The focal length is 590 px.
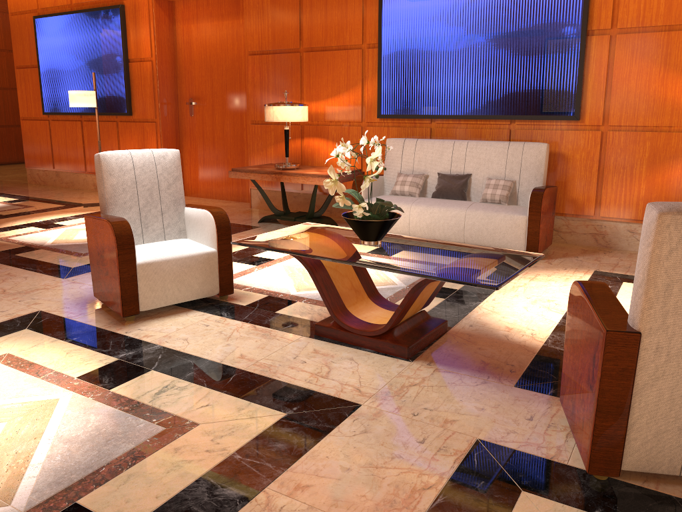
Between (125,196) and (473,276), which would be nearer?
(473,276)

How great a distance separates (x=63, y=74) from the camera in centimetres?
873

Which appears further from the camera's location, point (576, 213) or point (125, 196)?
point (576, 213)

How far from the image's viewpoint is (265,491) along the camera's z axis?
6.36 feet

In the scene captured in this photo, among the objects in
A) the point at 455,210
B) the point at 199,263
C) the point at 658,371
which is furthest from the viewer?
the point at 455,210

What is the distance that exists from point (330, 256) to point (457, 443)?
1.15 metres

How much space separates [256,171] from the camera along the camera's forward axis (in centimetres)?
614

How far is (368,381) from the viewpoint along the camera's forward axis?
2717 millimetres

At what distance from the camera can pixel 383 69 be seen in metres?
6.05

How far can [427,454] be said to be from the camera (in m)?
2.15

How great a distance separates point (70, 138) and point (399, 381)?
7.96m

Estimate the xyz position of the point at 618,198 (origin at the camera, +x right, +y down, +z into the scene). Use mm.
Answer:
(2429, -298, 5169)

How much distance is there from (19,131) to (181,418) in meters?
13.0

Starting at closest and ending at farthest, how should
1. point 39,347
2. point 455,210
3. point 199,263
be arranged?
point 39,347
point 199,263
point 455,210

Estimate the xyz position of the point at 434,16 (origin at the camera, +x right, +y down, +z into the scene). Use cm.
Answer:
(90, -208, 568)

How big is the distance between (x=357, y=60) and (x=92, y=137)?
15.1 ft

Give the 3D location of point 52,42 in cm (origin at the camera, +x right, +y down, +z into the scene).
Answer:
(-426, -281, 873)

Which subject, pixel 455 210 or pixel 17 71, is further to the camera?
pixel 17 71

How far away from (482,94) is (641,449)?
13.7 ft

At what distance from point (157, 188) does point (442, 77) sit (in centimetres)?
313

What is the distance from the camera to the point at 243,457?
213cm

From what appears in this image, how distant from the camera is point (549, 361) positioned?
9.65ft

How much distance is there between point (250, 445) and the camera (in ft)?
7.23
